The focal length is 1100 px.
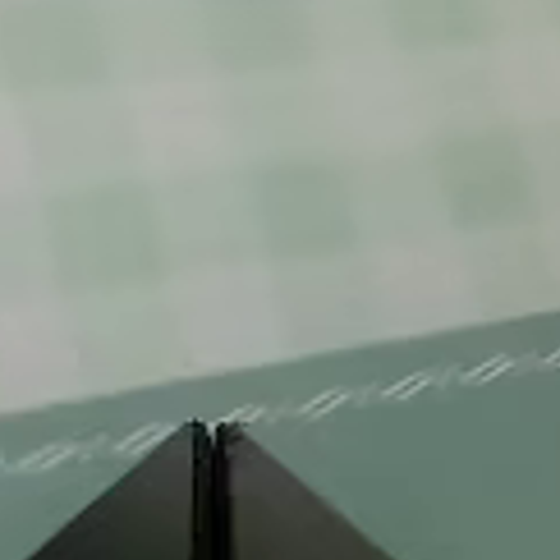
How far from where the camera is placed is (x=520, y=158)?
472 mm

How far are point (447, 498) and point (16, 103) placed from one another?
223 mm

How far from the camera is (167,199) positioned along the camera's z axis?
417 millimetres

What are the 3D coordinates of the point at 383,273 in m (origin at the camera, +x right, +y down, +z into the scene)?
(0.041, -0.003, 0.442)

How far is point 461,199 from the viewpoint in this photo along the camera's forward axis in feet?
1.507

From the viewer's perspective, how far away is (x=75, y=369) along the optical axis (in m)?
0.394

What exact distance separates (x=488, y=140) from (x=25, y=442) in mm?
228

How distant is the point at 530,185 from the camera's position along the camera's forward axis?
0.471 meters

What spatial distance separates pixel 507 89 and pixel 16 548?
0.898 ft

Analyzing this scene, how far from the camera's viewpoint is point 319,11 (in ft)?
1.465

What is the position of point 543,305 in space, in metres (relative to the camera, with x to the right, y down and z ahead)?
(0.109, 0.011, 0.463)

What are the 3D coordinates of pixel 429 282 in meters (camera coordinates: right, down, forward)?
(0.060, 0.001, 0.448)

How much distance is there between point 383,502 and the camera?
1.390 feet

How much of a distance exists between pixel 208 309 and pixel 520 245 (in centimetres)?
13.9

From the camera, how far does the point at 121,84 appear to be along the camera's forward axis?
0.417m

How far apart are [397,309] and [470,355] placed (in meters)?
0.036

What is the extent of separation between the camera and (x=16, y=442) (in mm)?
383

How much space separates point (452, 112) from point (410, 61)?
0.027 m
